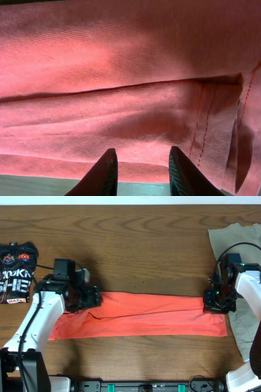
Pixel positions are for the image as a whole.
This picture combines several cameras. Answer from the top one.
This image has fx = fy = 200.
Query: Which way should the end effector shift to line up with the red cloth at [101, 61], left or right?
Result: left
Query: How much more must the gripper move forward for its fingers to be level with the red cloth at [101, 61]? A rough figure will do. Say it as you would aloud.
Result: twenty-six millimetres
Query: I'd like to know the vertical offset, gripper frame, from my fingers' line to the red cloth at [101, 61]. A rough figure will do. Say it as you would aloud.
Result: forty-three millimetres up
